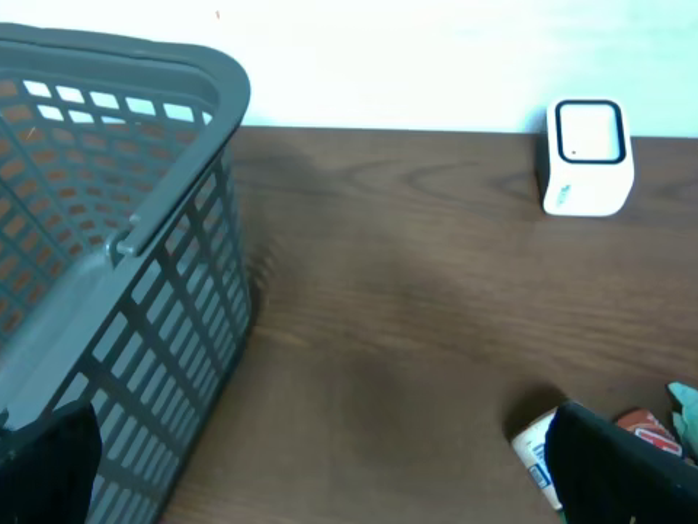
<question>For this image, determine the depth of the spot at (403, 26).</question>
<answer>22.3 inches</answer>
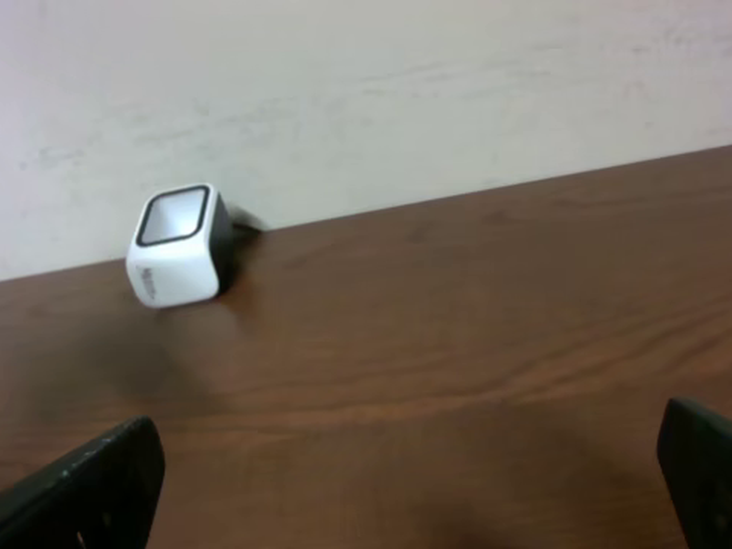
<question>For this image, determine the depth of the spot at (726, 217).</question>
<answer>16.6 inches</answer>
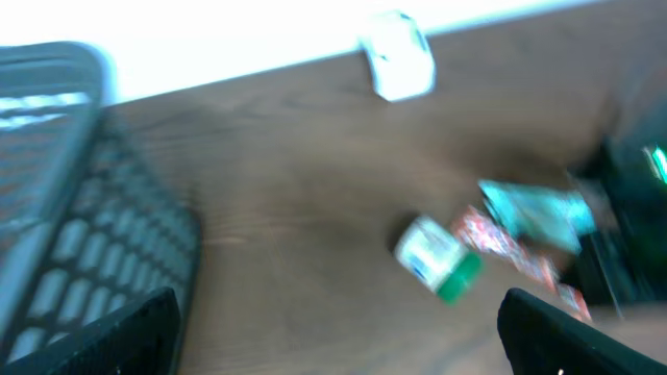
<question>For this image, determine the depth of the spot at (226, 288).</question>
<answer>17.5 inches</answer>
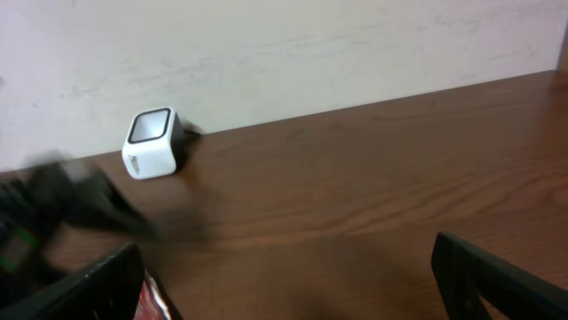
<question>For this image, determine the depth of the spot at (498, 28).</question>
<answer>20.9 inches</answer>
